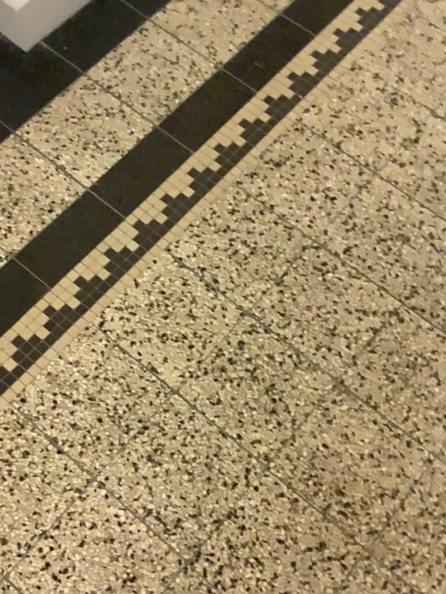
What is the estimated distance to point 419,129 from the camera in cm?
161

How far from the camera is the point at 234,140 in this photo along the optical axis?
157cm

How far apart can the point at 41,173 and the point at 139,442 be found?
58 cm

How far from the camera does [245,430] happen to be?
1300 mm

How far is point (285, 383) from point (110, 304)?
34 centimetres

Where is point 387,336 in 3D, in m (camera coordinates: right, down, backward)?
(0.29, 0.07, -1.40)

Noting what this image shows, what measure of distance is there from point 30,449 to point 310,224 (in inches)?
26.3

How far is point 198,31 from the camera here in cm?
169

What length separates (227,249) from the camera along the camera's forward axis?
145 centimetres

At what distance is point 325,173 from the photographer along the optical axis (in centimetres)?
155

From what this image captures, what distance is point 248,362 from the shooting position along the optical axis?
4.45ft

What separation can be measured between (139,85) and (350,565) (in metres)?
1.02

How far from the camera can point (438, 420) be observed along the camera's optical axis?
133cm

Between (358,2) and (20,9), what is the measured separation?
0.74 meters

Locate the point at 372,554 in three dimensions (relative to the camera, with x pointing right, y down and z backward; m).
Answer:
(0.24, 0.41, -1.22)

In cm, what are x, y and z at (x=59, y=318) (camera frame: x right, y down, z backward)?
(-29, 4, -136)

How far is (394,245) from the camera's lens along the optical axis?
1483 mm

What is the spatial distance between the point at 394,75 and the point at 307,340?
0.66 meters
